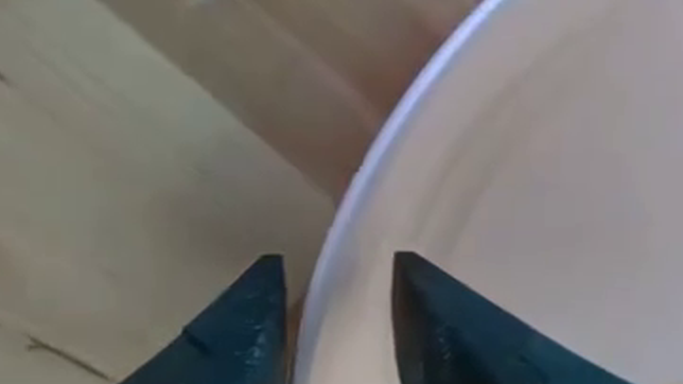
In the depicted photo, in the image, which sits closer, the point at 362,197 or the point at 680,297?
the point at 362,197

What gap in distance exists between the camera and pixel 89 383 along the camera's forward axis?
0.12 metres

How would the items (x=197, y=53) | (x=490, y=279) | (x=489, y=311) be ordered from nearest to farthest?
(x=489, y=311) < (x=197, y=53) < (x=490, y=279)

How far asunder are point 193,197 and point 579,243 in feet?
0.25

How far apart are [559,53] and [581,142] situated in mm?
18

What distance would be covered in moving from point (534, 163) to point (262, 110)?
5.2 cm

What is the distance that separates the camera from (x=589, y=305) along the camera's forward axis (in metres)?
0.13

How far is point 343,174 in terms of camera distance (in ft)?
0.39

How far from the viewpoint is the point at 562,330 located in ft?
0.44

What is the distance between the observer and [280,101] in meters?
0.11

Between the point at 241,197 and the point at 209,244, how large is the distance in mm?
11

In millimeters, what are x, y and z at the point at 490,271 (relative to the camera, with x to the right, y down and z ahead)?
(29, 15, 124)

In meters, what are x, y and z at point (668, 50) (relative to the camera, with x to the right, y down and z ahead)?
(0.060, -0.026, 0.118)

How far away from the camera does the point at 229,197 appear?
0.12 meters

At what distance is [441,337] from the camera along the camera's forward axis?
3.20 inches

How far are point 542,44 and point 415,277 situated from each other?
4.8 cm

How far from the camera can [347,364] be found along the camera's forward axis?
0.12 m

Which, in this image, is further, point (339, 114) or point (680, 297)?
point (680, 297)

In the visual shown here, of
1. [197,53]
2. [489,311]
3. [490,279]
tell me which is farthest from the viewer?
[490,279]

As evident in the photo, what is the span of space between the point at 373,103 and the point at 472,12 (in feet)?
0.08

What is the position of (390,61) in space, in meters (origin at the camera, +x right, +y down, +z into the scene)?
(0.009, -0.024, 0.114)

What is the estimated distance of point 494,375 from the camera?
0.223ft
